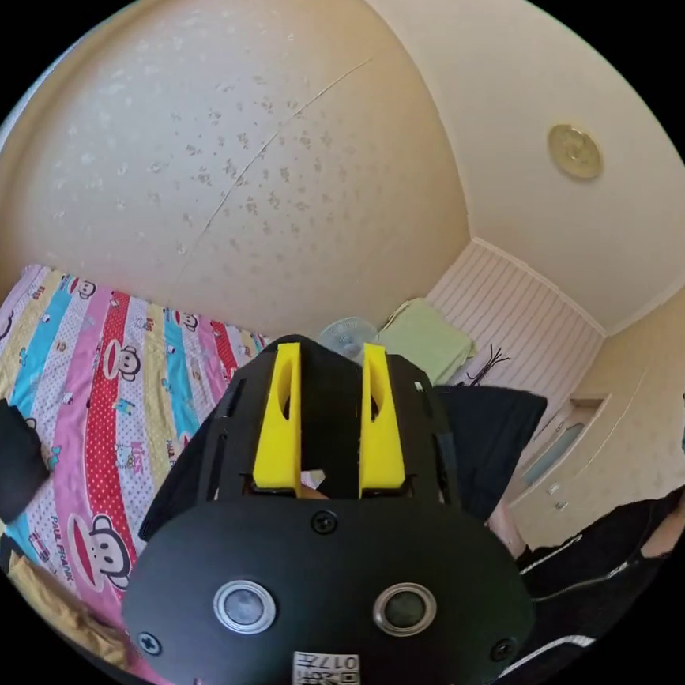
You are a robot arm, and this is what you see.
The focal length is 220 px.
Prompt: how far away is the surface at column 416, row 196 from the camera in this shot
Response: 4.9ft

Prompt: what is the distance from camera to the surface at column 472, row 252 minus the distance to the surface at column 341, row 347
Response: 3.2ft

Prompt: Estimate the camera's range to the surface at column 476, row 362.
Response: 6.9ft

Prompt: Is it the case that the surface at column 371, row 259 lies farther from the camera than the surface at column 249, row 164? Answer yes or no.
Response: Yes

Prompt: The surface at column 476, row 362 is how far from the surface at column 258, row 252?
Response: 7.3ft

